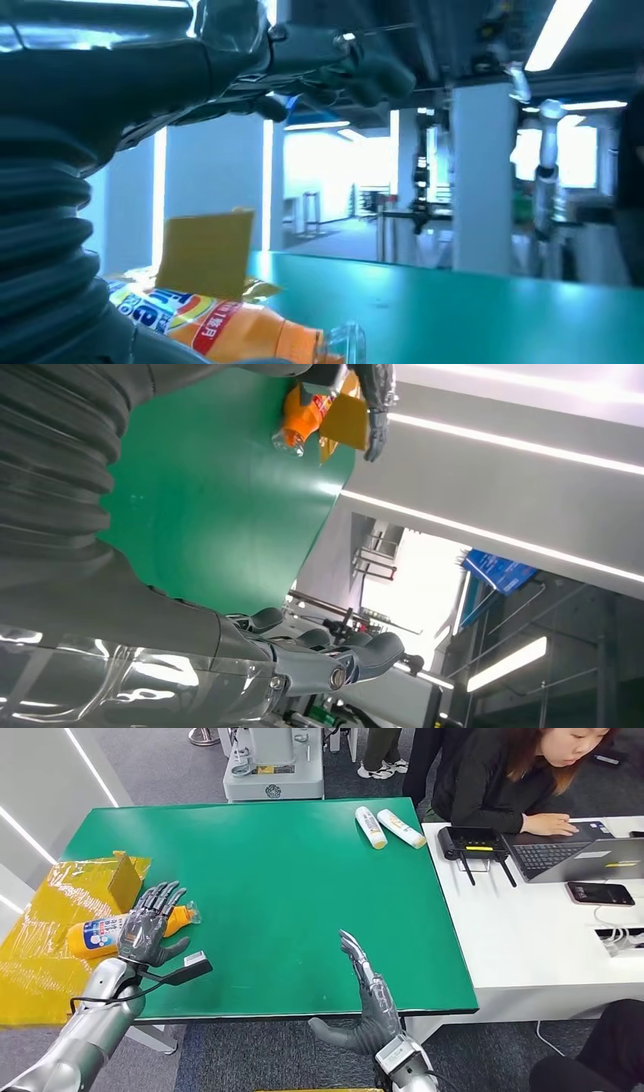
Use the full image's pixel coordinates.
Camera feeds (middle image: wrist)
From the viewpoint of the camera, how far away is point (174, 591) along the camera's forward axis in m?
0.48

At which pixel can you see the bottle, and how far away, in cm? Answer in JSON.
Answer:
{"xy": [298, 419], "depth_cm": 56.4}

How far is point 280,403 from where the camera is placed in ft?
1.93

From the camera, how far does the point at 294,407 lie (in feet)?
1.84
